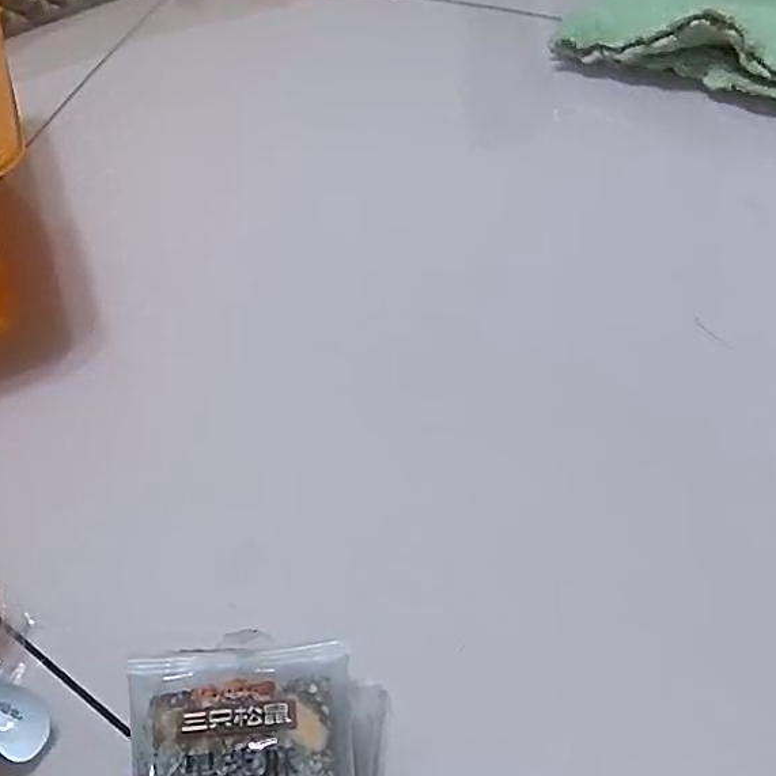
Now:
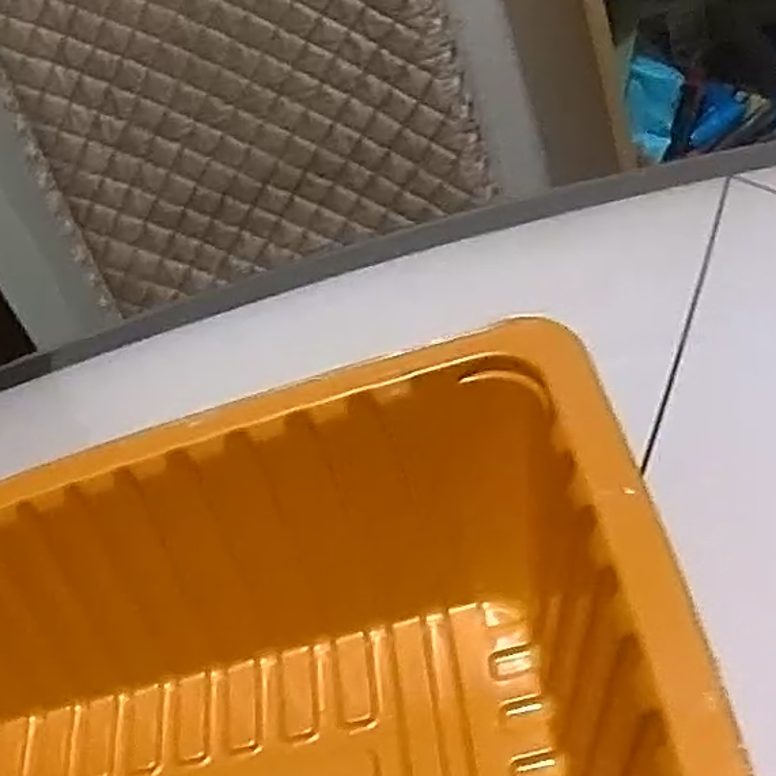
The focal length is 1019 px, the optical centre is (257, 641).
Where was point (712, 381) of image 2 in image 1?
[126, 60]
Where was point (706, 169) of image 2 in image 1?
out of view
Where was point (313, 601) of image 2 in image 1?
out of view
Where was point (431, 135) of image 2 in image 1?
hidden
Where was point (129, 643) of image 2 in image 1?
out of view
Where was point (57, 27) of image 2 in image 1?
out of view
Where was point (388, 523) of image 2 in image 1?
out of view
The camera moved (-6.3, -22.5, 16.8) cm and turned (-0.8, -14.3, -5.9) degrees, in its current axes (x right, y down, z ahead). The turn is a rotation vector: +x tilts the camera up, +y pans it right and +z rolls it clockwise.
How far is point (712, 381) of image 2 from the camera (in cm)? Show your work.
Same point in image 1: (126, 60)
Lens distortion: too large to triangulate
Depth by eye: about 28.9 cm
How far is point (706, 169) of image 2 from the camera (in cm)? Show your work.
Same point in image 1: out of view, so can't triangulate
Depth by eye: about 36.1 cm
